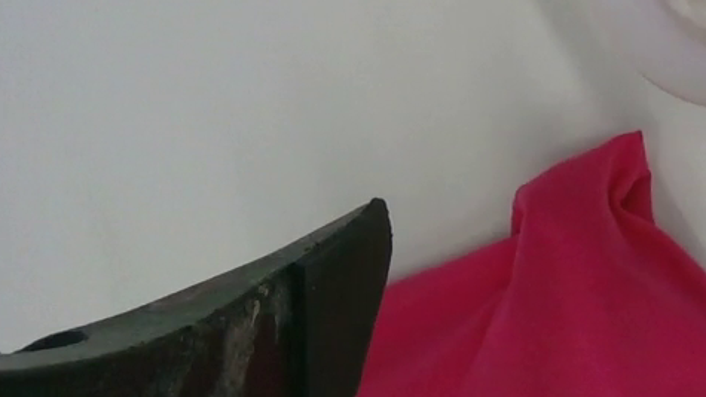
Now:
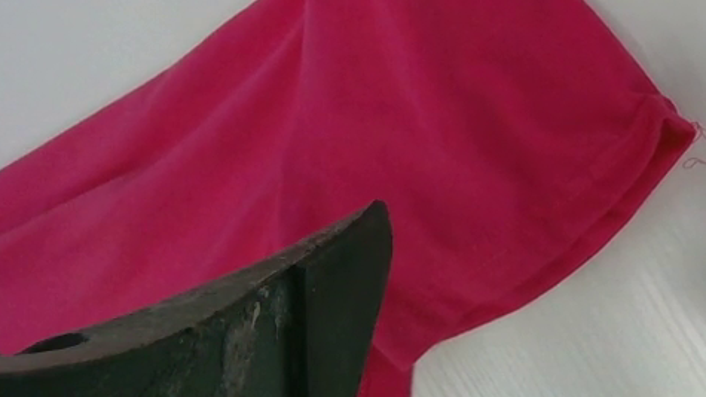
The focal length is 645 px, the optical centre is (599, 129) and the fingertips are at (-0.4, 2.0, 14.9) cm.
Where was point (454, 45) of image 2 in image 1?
[649, 391]
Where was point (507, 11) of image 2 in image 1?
[705, 361]
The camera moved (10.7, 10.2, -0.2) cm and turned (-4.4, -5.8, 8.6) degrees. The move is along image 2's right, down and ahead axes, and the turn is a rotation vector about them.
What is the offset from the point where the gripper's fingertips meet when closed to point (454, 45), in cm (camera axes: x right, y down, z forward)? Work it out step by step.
Same point in image 1: (649, 391)
Lens distortion: small
Corrected for the turn = (649, 391) rotated by (4.4, 5.8, -8.6) degrees = (748, 324)
Parallax in x = 748 - 454 = 294 px
Pixels from centre = 748 - 599 = 149 px
Depth = (focal length * move right - pixels from centre * move ahead) / parallax = (645 * 10.7 - 149 * (-0.2)) / 294 = (6901.5 - (-29.8)) / 294 = 6931.3 / 294 = 23.6 cm
Right of the camera = (x - centre x) * depth / focal length = (454 - 599) * 23.6 / 645 = -5.3 cm
Down from the camera = (y - centre y) * depth / focal length = (45 - 129) * 23.6 / 645 = -3.1 cm
Offset = (right, down, depth) - fingertips = (-5.3, -3.1, 23.6) - (-0.4, 2.0, 14.9) = (-4.9, -5.1, 8.7) cm
Between the fingers? no
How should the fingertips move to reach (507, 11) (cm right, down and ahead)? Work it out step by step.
Same point in image 1: (705, 361)
Lens distortion: small
Corrected for the turn = (705, 361) rotated by (4.4, 5.8, -8.6) degrees = (800, 288)
Parallax in x = 800 - 507 = 293 px
Pixels from centre = 800 - 599 = 201 px
Depth = (focal length * move right - pixels from centre * move ahead) / parallax = (645 * 10.7 - 201 * (-0.2)) / 293 = (6901.5 - (-40.2)) / 293 = 6941.7 / 293 = 23.7 cm
Right of the camera = (x - centre x) * depth / focal length = (507 - 599) * 23.7 / 645 = -3.4 cm
Down from the camera = (y - centre y) * depth / focal length = (11 - 129) * 23.7 / 645 = -4.3 cm
Offset = (right, down, depth) - fingertips = (-3.4, -4.3, 23.7) - (-0.4, 2.0, 14.9) = (-3.0, -6.3, 8.8) cm
Between the fingers? no
